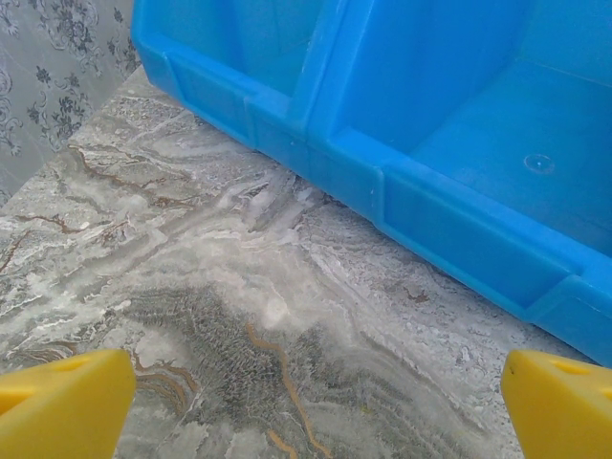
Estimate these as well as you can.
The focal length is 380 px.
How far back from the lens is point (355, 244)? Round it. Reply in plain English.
From where the picture was taken, point (355, 244) is about 19 centimetres away.
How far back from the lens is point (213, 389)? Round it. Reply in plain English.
From where the picture was taken, point (213, 389) is about 15 centimetres away.
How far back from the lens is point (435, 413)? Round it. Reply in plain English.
From where the picture was taken, point (435, 413) is about 14 centimetres away.
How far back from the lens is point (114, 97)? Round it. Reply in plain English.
From where the picture was taken, point (114, 97) is about 29 centimetres away.
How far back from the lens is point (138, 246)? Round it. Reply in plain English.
From where the picture was taken, point (138, 246) is about 20 centimetres away.
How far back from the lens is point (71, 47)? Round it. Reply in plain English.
From where the picture was taken, point (71, 47) is about 32 centimetres away.
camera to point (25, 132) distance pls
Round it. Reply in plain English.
In this image, the depth of point (25, 132) is roughly 29 centimetres.
